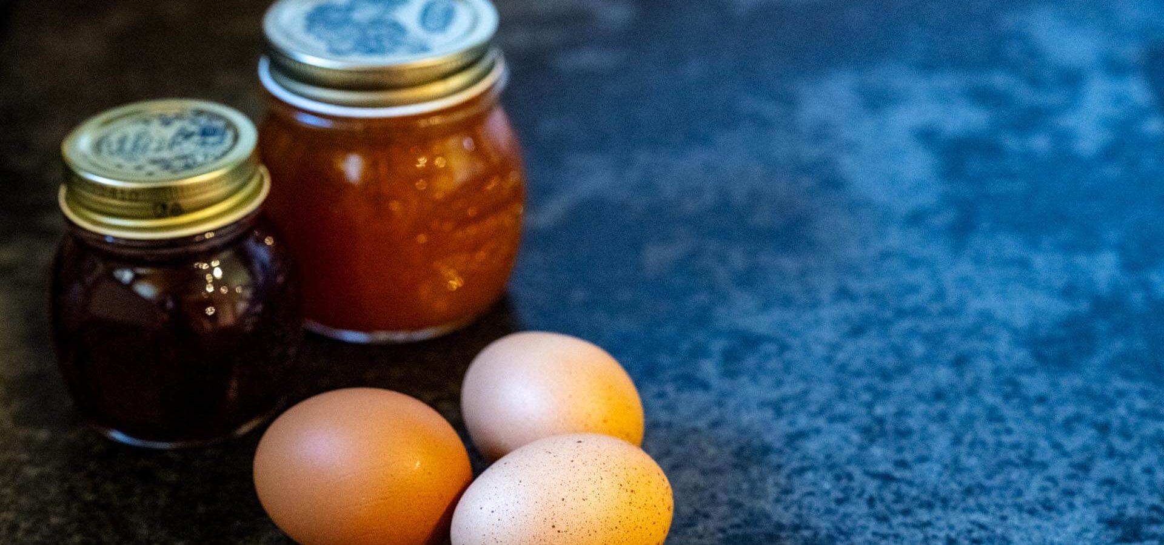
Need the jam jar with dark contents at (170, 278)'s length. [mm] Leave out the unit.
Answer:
98
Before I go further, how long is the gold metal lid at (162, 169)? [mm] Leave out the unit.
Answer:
54
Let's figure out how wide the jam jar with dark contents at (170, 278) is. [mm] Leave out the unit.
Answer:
68
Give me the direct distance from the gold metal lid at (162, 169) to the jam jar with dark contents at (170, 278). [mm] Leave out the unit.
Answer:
31
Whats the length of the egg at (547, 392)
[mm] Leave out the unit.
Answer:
50
